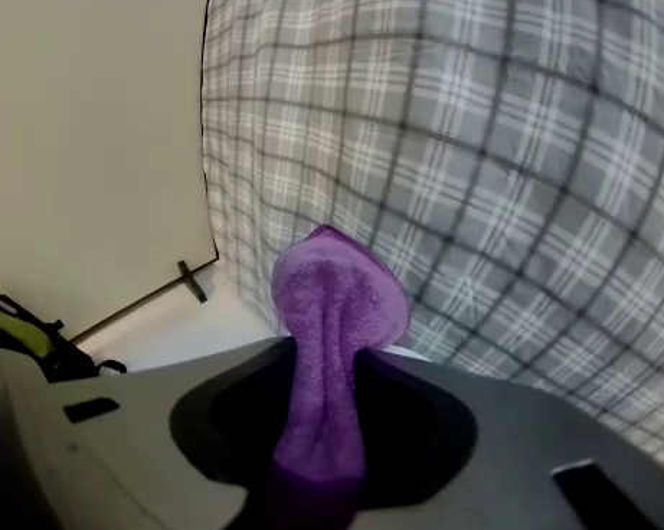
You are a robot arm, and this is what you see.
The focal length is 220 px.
How much distance separates the camera from the purple cloth at (327, 333)?
Along the camera's viewing axis, the purple cloth at (327, 333) is 4 in out.

How much distance separates the camera from point (272, 126)?
Along the camera's viewing axis, point (272, 126) is 12 in out.

How much distance separates the camera from point (488, 287)?
Along the camera's viewing axis, point (488, 287) is 7 in out.

How much distance separates the camera from point (342, 62)?
Along the camera's viewing axis, point (342, 62) is 7 in out.

How much distance separates the camera from point (283, 110)?
Along the camera's viewing axis, point (283, 110) is 11 in out.

